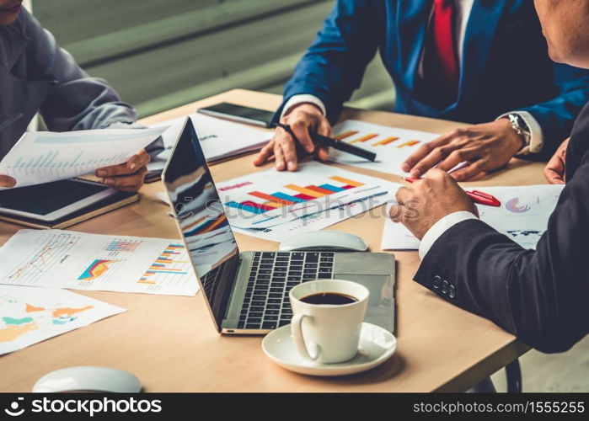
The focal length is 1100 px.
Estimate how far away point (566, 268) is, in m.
1.31
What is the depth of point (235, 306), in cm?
142.1
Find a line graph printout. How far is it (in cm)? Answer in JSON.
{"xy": [502, 218], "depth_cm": 164.0}
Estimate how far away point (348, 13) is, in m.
2.35
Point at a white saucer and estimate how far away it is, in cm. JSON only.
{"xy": [360, 363], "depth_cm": 128.8}
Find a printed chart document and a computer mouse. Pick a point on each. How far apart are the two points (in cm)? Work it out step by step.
Printed chart document: at (299, 199), depth ≈ 178.0 cm
Computer mouse: at (88, 381), depth ≈ 124.4 cm
Offset in the image plane ≈ 32.1 cm
Depth offset = 178.0 − 124.4 = 53.6 cm
Straight-line distance = √(offset in the image plane² + depth offset²) = √(32.1² + 53.6²) = 62.5 cm
